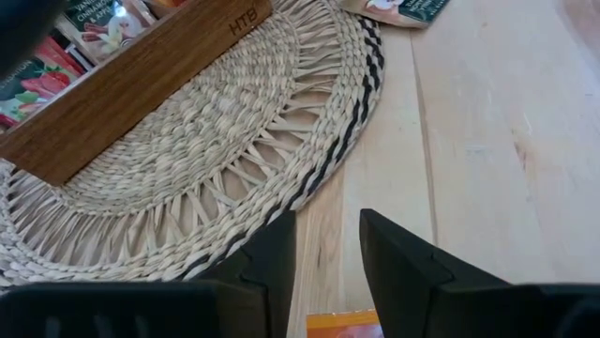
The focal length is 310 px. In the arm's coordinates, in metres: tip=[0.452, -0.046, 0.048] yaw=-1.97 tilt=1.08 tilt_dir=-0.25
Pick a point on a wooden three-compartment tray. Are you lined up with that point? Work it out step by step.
Wooden three-compartment tray: pixel (66, 134)
Going straight down, the gripper lands at: (349, 273)
Gap right in the picture ~ -0.190 m
Gap up in the picture ~ 0.105 m
Picture right, in the arm's axes = (cos(yaw), sin(yaw)) = (cos(-1.97), sin(-1.97)) = (-0.389, -0.921)
Picture up, in the arm's axes = (-sin(yaw), cos(yaw)) = (0.921, -0.389)
Move = gap right * picture right + gap up * picture up = -0.190 * (-0.389, -0.921) + 0.105 * (0.921, -0.389) = (0.171, 0.134) m
Goal = tip + move = (0.452, -0.046) + (0.171, 0.134) = (0.623, 0.088) m
Distance to move = sqrt(0.171**2 + 0.134**2) = 0.217 m
Lined up (within 0.02 m)? 0.217 >= 0.02, so no
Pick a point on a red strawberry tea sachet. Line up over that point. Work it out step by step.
Red strawberry tea sachet: pixel (47, 73)
Going straight down, the gripper lands at: (349, 273)
Gap right in the picture ~ -0.212 m
Gap up in the picture ~ 0.155 m
Picture right, in the arm's axes = (cos(yaw), sin(yaw)) = (cos(-1.97), sin(-1.97)) = (-0.389, -0.921)
Picture up, in the arm's axes = (-sin(yaw), cos(yaw)) = (0.921, -0.389)
Move = gap right * picture right + gap up * picture up = -0.212 * (-0.389, -0.921) + 0.155 * (0.921, -0.389) = (0.225, 0.135) m
Goal = tip + move = (0.452, -0.046) + (0.225, 0.135) = (0.677, 0.089) m
Distance to move = sqrt(0.225**2 + 0.135**2) = 0.262 m
Lined up before the move (within 0.02 m)? 0.262 >= 0.02, so no
